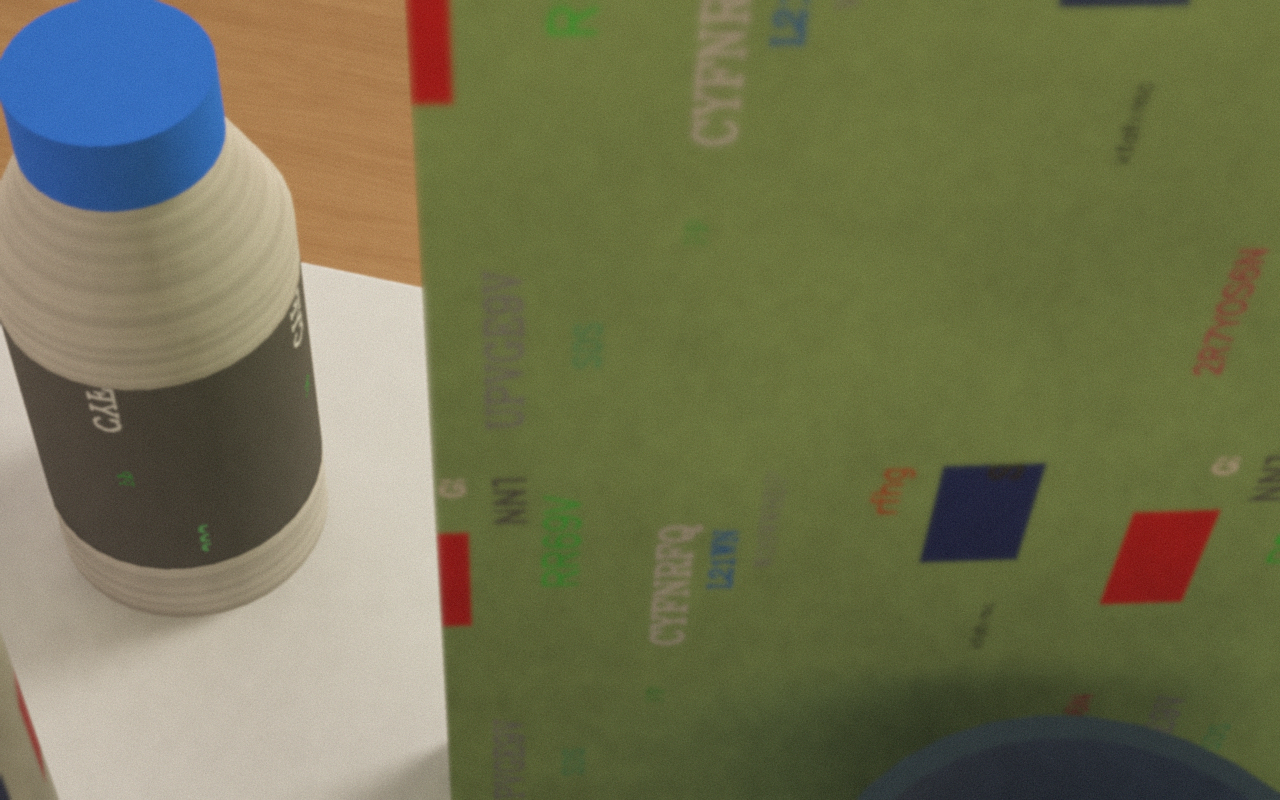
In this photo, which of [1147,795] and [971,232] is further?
[1147,795]

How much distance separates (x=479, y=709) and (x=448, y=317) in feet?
0.24

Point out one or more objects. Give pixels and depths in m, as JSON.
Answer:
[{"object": "bottle", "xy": [156, 314], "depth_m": 0.319}]

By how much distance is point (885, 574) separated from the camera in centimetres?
24.5

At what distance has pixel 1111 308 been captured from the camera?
0.21 m

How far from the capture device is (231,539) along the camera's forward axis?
36.3cm

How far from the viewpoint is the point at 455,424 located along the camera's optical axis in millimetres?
218

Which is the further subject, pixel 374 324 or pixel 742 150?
pixel 374 324

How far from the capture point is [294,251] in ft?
1.10

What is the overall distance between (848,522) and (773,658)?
0.03 meters

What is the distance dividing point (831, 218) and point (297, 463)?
184 millimetres

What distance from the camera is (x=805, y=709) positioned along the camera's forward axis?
26.7cm

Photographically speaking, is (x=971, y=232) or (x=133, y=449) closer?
(x=971, y=232)

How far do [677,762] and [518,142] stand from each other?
0.11 m

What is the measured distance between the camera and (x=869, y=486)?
0.759 feet

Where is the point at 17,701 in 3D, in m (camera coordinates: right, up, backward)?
(-0.073, -0.036, -0.262)

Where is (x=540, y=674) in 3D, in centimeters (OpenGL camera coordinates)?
(-1.1, -3.2, -25.7)

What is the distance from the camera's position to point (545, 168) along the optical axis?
0.626 ft
